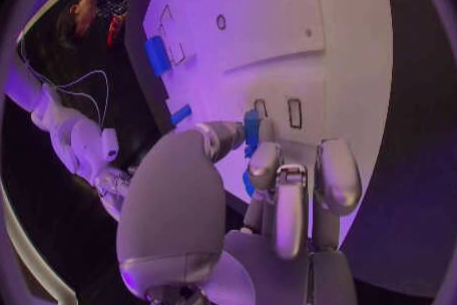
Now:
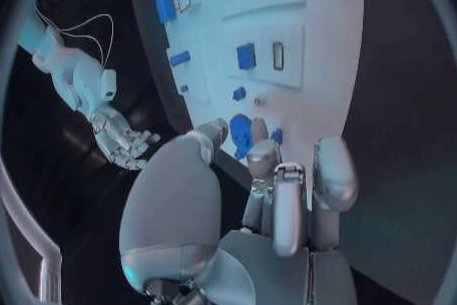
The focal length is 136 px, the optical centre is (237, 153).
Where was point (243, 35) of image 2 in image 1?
[250, 91]
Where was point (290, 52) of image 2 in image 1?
[309, 109]
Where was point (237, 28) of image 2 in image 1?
[242, 83]
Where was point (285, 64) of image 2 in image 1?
[303, 122]
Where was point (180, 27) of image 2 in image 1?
[178, 81]
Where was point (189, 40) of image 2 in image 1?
[189, 95]
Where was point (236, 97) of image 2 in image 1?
[249, 157]
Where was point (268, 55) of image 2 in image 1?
[282, 113]
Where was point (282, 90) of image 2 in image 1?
[300, 148]
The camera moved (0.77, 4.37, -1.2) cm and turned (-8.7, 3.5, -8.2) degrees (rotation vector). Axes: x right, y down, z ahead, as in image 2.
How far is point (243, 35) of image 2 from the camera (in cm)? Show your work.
Match in image 1: (250, 91)
Lens distortion: too large to triangulate
Estimated depth ≈ 14.2 cm
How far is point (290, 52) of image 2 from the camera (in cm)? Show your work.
Match in image 1: (309, 109)
Lens distortion: too large to triangulate
Estimated depth ≈ 11.6 cm
